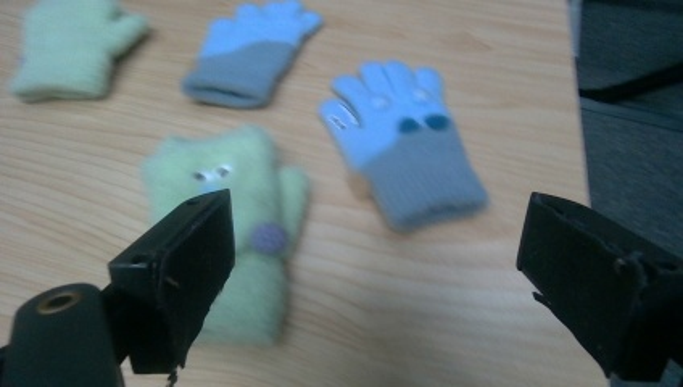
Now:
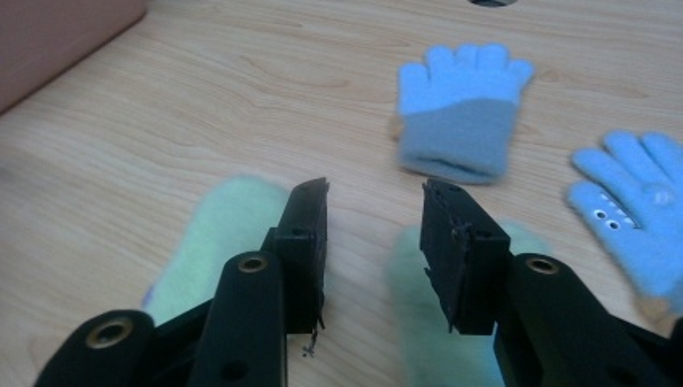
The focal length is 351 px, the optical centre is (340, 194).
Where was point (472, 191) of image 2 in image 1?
[247, 114]
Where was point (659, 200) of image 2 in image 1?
[377, 106]
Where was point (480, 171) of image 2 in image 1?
[247, 95]
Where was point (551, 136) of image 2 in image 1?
[323, 69]
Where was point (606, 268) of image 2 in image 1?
[335, 158]
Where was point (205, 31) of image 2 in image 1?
out of view
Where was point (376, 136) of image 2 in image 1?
[179, 78]
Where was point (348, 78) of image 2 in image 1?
[166, 33]
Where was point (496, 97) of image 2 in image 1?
[277, 40]
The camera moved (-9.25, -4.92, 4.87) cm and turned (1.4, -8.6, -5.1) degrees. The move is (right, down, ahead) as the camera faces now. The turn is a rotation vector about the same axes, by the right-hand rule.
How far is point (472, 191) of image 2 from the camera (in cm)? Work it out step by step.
Match in image 1: (247, 114)
Lens distortion: small
Corrected for the turn = (247, 114) rotated by (-1.4, 8.6, 5.1) degrees = (309, 120)
Parallax in x = 309 - 472 = -163 px
Pixels from centre = 309 - 340 = -31 px
Depth = (focal length * move right - pixels from centre * move ahead) / parallax = (351 * (-9.25) - (-31) * 4.87) / (-163) = (-3246.75 - (-150.97)) / (-163) = -3095.78 / (-163) = 19.0 cm
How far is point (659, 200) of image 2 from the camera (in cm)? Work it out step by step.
Match in image 1: (377, 106)
Lens distortion: small
Corrected for the turn = (377, 106) rotated by (-1.4, 8.6, 5.1) degrees = (439, 119)
Parallax in x = 439 - 659 = -220 px
Pixels from centre = 439 - 340 = 99 px
Depth = (focal length * move right - pixels from centre * move ahead) / parallax = (351 * (-9.25) - 99 * 4.87) / (-220) = (-3246.75 - 482.13) / (-220) = -3728.88 / (-220) = 16.9 cm
